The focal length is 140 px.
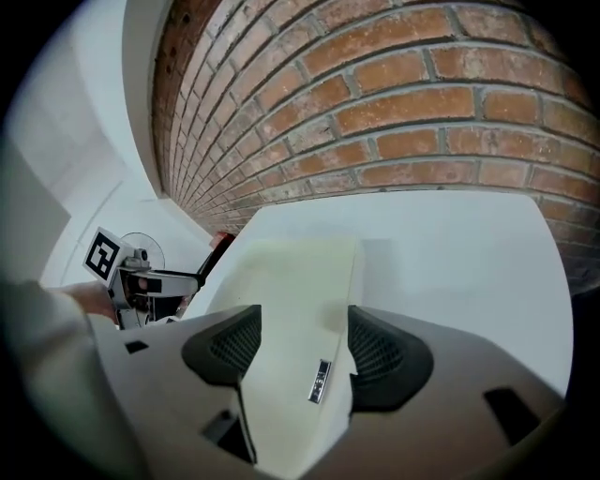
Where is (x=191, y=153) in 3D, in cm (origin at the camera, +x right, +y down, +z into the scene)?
(-51.7, -40.4, 50.4)

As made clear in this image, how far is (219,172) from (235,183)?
0.09 meters

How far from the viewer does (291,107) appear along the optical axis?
0.721 ft

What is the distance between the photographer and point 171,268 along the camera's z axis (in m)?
1.96

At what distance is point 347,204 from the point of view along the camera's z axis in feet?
1.06

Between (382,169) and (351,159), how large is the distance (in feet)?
0.21

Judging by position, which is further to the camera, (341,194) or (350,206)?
(341,194)

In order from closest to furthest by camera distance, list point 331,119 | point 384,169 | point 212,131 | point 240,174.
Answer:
1. point 331,119
2. point 384,169
3. point 212,131
4. point 240,174

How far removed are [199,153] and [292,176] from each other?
47.5cm

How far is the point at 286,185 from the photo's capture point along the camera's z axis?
16.36 inches

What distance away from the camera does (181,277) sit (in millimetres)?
164

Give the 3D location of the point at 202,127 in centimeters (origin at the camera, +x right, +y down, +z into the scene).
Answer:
(-34.4, -38.4, 35.2)

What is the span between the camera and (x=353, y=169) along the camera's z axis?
27.5 cm

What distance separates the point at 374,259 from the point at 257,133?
0.39 metres

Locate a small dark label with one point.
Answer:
(321, 382)

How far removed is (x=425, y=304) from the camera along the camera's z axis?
0.14m

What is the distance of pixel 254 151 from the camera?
1.173 feet

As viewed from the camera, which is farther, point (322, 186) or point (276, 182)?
point (276, 182)
